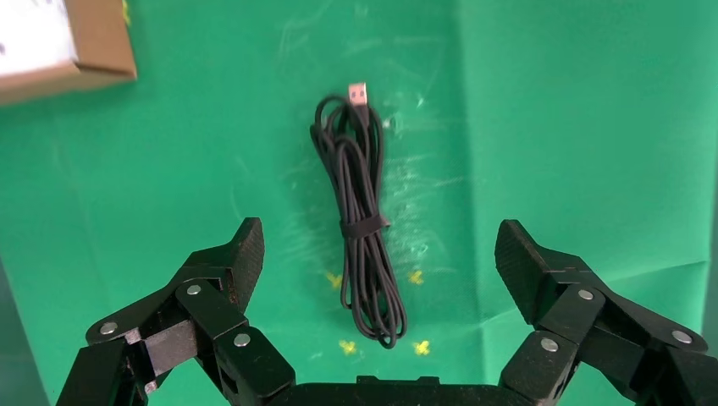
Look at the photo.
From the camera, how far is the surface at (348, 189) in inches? The depth is 10.1 in.
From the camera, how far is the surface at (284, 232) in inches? The depth is 11.3 in.
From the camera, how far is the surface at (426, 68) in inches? The depth is 9.7 in.
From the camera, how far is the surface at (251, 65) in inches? The depth is 10.3 in.
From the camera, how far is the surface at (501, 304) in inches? The depth is 10.8 in.
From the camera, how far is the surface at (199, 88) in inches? The depth is 10.7 in.
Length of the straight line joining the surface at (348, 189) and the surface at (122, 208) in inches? 7.7 in
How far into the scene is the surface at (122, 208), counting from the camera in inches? Close to 12.0 in.
